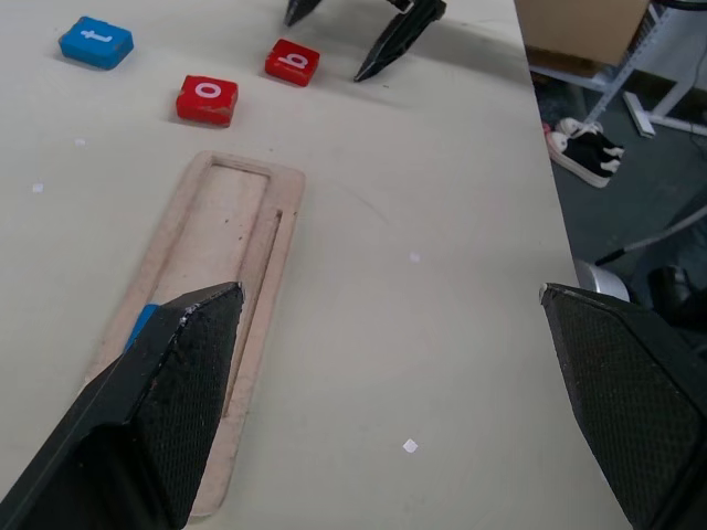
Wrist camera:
Measured from the camera, the spot at x=390, y=89 is 30.3 centimetres away.
Given the spot at x=465, y=236 and the spot at x=159, y=480, the farther one from the lens is the spot at x=465, y=236.
From the camera's viewpoint, the farther of the spot at x=471, y=38 and the spot at x=533, y=216 is the spot at x=471, y=38.
The spot at x=465, y=236 lies at a distance from the spot at x=303, y=356 of about 11.4 centimetres.
Between the spot at x=159, y=480 and the spot at x=533, y=216, the distance is 24.8 centimetres.
The range from the camera to the spot at x=361, y=151 is 26.1 centimetres.
From the spot at x=361, y=151 to the spot at x=471, y=38 it is 20.0 centimetres.
